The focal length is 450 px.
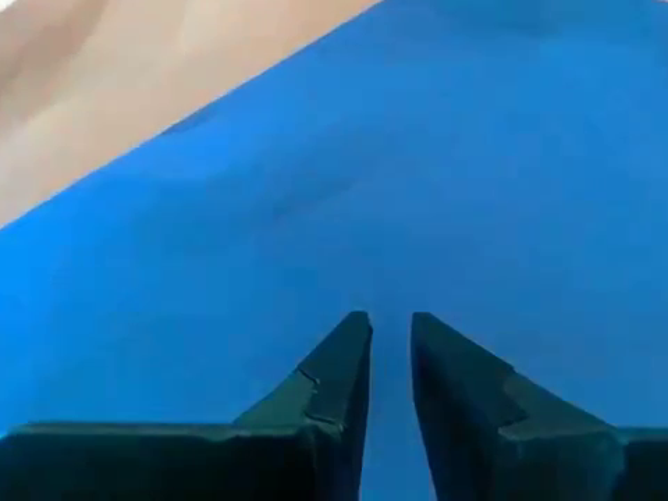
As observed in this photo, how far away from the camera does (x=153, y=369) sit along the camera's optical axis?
11.4 cm

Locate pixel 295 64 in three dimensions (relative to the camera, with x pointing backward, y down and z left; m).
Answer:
(-0.116, -0.048, 0.010)

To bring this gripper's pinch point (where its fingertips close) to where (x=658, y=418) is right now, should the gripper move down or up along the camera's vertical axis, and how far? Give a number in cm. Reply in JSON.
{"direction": "down", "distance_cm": 2.8}

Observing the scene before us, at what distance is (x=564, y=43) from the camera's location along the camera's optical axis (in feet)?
0.401

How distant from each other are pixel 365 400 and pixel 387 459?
4.8 centimetres

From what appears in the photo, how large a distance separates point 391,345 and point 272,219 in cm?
4.6

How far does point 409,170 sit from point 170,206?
2.44 inches

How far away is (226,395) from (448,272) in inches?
2.61

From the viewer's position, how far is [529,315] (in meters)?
0.122

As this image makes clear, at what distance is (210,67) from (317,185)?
40 mm

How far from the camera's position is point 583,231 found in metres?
0.123

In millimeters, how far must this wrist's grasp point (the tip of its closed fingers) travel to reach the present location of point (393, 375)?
17

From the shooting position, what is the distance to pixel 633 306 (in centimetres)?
12.5

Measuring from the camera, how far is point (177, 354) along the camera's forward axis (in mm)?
114

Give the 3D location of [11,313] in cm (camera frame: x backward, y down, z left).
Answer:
(-11.1, 1.6, 7.9)

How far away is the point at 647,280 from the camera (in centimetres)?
12.5

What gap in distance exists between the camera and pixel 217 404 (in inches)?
4.53

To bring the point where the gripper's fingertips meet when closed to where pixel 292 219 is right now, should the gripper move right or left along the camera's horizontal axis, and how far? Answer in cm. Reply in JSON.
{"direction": "left", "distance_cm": 2.3}

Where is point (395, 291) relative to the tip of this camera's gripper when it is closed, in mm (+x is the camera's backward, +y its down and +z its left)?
(-10, -9, -4)

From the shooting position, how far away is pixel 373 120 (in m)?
0.118

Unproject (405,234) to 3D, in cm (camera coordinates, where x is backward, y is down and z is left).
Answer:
(-11.9, -0.4, -1.9)
